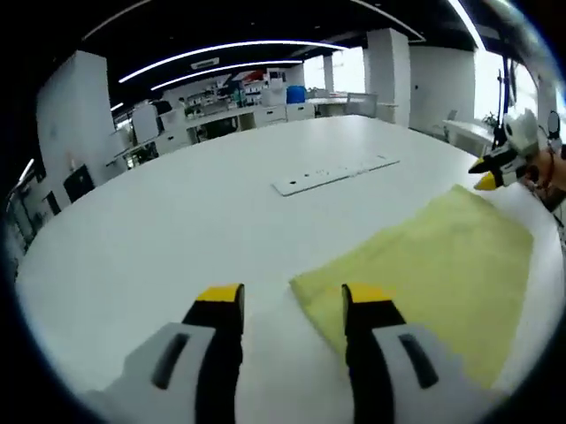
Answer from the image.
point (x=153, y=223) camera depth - 26 centimeters.
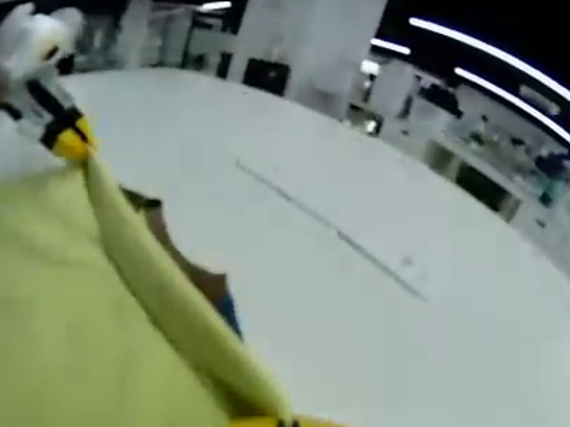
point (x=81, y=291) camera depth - 15 centimeters.
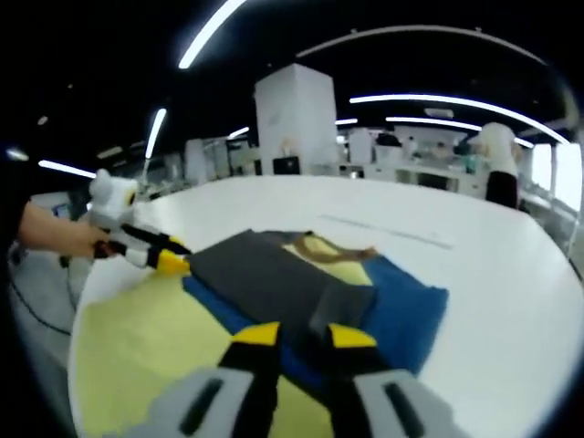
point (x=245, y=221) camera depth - 45 centimeters.
